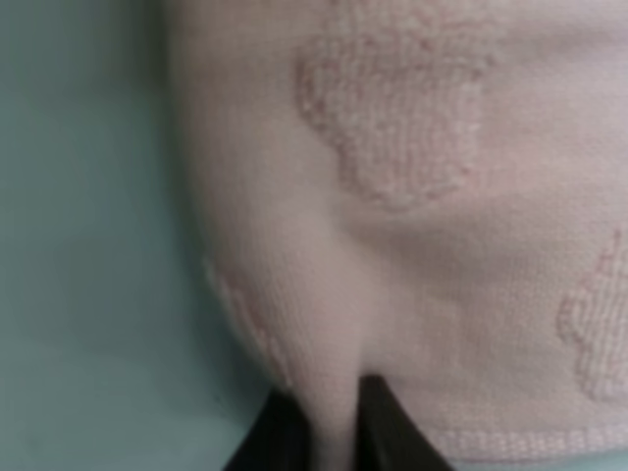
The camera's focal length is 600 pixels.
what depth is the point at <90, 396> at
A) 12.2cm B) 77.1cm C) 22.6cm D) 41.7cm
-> A) 12.2cm
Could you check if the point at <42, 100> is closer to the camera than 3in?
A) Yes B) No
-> B) No
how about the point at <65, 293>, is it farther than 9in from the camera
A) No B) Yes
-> A) No
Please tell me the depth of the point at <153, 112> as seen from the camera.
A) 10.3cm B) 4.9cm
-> A) 10.3cm
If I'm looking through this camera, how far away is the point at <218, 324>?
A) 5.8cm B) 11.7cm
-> B) 11.7cm
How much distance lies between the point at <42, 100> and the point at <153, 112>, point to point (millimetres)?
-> 18mm
